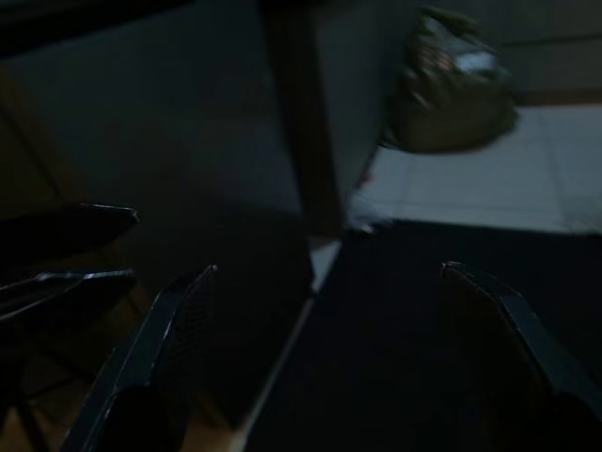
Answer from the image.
> Can you measure point (320, 292) to point (388, 221)? I need it in centimetres.
That's roughly 35 centimeters.
> Point (55, 143) to point (314, 77), how far? I need it in centimetres.
About 68 centimeters apart.
> What's the distance between point (304, 364) and point (262, 392)? I need it in centimetres.
Somewhere around 12 centimeters.
> depth from camera for point (314, 77)
I need it in centimetres.
About 96 centimeters from the camera.
> Need the closer of point (388, 221) and point (55, 143) to the camera.
Pretty sure it's point (55, 143).
> Say the depth of point (304, 364). I need it in centimetres.
Looks like 94 centimeters.
